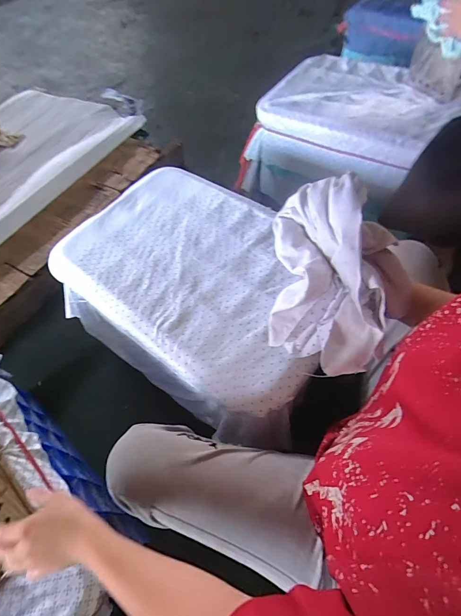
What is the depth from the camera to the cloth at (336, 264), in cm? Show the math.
Opposite edges: (336, 176), (328, 376)
Actual span parallel to the image plane ≈ 25.0 cm
Span in pixels = √((336 − 328)² + (376 − 176)²) = 200 px
Focal length ≈ 320 px
Depth = focal length × actual span / span in pixels = 320 × 25.0 / 200 = 40.0 cm
